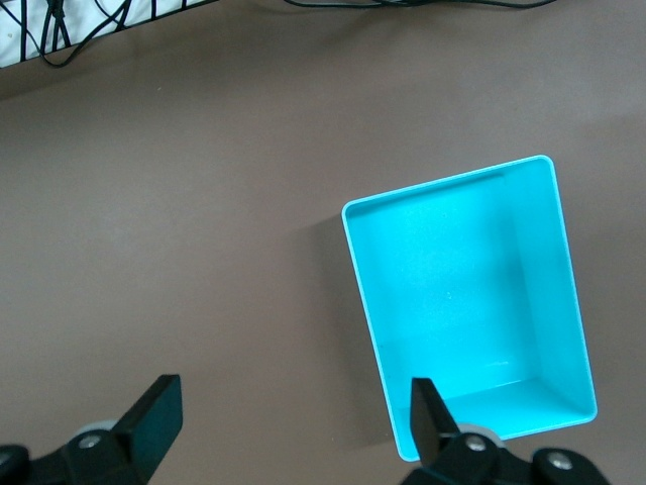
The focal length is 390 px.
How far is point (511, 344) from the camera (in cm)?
54.8
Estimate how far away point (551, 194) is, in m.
0.436
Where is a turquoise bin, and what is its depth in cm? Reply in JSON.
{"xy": [460, 257], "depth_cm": 53.9}
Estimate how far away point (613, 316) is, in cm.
54.5
